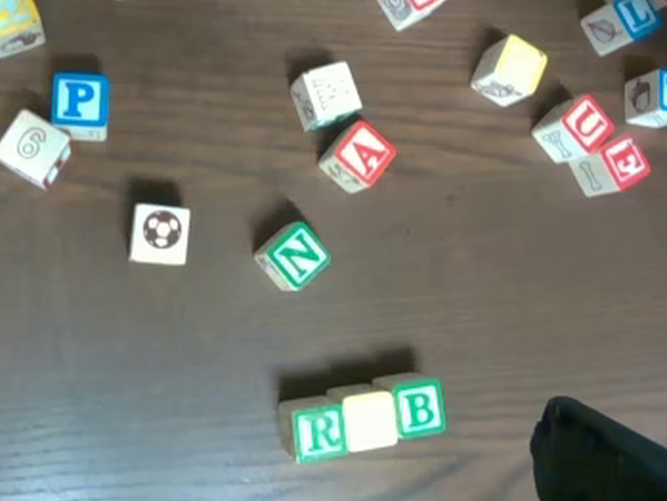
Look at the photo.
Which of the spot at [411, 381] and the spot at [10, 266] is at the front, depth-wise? spot at [10, 266]
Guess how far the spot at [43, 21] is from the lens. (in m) 0.341
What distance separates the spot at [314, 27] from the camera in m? 0.401
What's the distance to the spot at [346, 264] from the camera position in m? 0.397
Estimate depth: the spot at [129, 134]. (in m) 0.355
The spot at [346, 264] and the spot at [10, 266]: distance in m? 0.201
